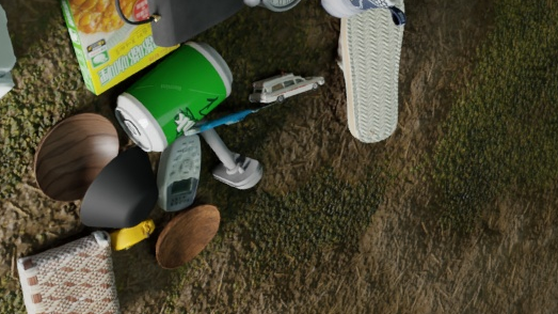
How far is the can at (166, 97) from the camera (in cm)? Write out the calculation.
Opposite edges: (127, 135), (221, 56)
Actual span across the line of sight ≈ 15.4 cm
Apparent span = √((221 - 127)² + (135 - 56)²) = 123 px
Focal length ≈ 980 px
Distance from the camera = focal length × actual span / apparent span = 980 × 15.4 / 123 = 122.7 cm
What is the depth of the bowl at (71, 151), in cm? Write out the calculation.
Opposite edges: (104, 116), (42, 192)
Actual span across the line of sight ≈ 12.0 cm
Apparent span = √((104 - 42)² + (192 - 116)²) = 98 px
Distance from the camera = focal length × actual span / apparent span = 980 × 12.0 / 98 = 120.0 cm
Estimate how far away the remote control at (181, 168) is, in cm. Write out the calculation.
Opposite edges: (179, 136), (178, 211)
Actual span across the line of sight ≈ 10.1 cm
Apparent span = √((179 - 178)² + (211 - 136)²) = 75 px
Distance from the camera = focal length × actual span / apparent span = 980 × 10.1 / 75 = 132.0 cm
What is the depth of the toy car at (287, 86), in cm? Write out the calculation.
Opposite edges: (249, 97), (323, 76)
Actual span across the line of sight ≈ 11.0 cm
Apparent span = √((323 - 249)² + (97 - 76)²) = 77 px
Distance from the camera = focal length × actual span / apparent span = 980 × 11.0 / 77 = 140.0 cm
